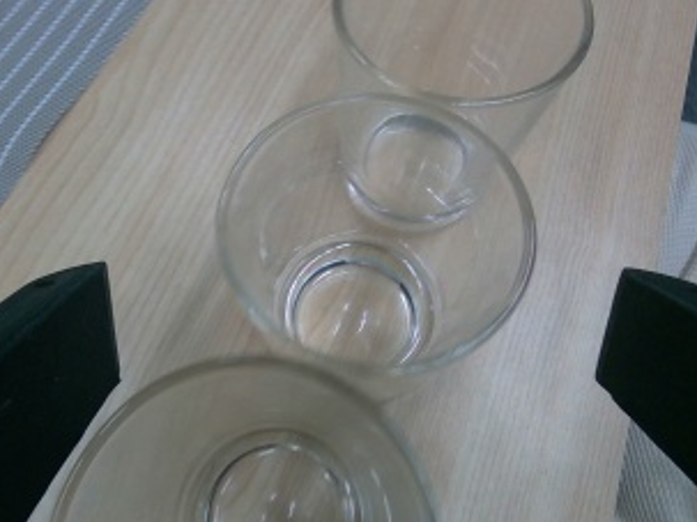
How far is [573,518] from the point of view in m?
0.17

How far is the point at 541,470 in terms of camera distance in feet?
0.59

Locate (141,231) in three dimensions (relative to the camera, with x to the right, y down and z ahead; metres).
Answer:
(-0.088, -0.013, 0.206)

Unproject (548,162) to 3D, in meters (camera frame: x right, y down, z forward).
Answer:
(0.088, -0.044, 0.227)

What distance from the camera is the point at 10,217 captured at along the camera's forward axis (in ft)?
0.68

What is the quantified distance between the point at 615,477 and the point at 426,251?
0.341 ft

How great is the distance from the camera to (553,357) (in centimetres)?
19.5

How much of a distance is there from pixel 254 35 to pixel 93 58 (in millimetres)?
80

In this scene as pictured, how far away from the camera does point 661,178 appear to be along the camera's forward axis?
0.745 ft

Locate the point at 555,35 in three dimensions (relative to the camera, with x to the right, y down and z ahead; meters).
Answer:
(0.067, -0.074, 0.168)

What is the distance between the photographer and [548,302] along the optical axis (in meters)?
0.20

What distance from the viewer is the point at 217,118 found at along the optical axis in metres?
0.23

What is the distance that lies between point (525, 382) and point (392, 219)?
8.1 cm

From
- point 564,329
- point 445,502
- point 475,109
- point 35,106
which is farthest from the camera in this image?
point 35,106

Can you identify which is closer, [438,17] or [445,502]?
[445,502]

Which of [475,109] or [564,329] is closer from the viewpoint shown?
[475,109]

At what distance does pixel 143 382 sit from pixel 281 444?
0.191ft

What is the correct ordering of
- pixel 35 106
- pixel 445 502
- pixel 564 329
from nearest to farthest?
pixel 445 502 < pixel 564 329 < pixel 35 106

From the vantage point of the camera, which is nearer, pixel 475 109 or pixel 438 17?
pixel 475 109

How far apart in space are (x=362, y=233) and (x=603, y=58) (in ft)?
0.50

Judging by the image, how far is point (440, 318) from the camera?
0.19 m

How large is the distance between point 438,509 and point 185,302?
0.396 feet

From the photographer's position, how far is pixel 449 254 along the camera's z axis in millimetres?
198
